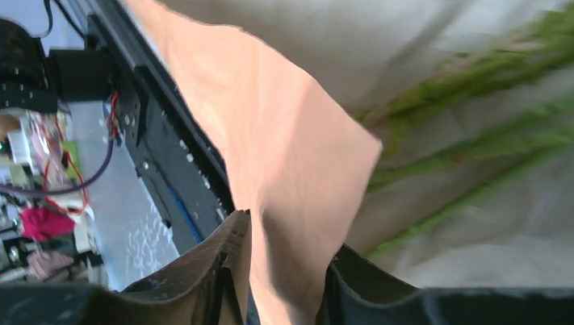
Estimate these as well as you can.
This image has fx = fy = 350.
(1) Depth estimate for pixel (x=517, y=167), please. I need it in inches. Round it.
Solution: ~4 in
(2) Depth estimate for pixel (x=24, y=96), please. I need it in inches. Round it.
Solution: ~14 in
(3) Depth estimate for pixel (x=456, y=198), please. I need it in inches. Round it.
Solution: ~5 in
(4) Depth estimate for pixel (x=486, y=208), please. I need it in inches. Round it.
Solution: ~5 in
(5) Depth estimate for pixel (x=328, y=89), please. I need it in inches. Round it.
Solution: ~7 in
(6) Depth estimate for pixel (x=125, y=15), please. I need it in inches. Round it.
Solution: ~15 in
